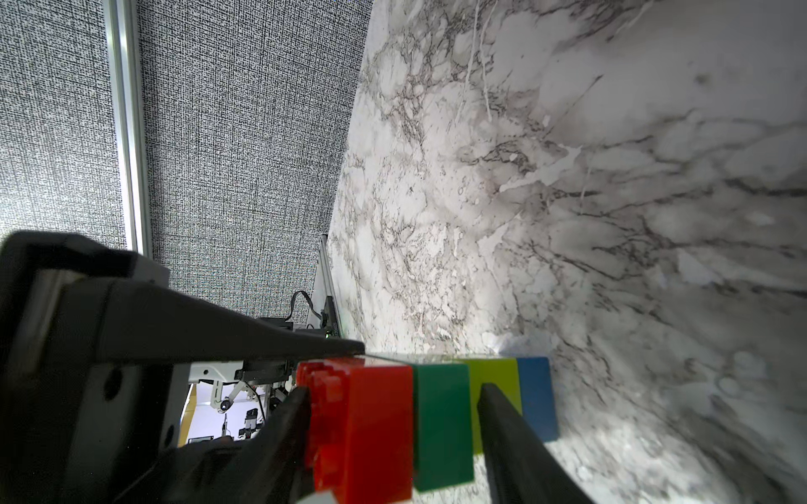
(1) how far the red brick at (375, 419) from gripper fingers
Round it. Write numbers in words.
Solution: two centimetres
(2) How far should the end effector advance along its axis to be level with the blue brick at (535, 393)? Round it. Write numbers in words.
Solution: two centimetres
(3) Which way, and how far, should the hand shift sideways to be centered on the blue brick at (535, 393)? Round it. Write numbers in words.
Solution: right by six centimetres
(4) How far must the fingertips go to be at the dark green brick at (440, 419)? Round it. Write numbers in words.
Solution: two centimetres
(5) From the tips of the fingers, how far forward along the approach axis is the lime-green brick at (497, 371)? Round it. Write numbers in words.
Solution: two centimetres
(6) Need the left-right offset of the lime-green brick at (497, 371) wrt the fingertips. Round it. Write numbers in words.
Solution: right by four centimetres
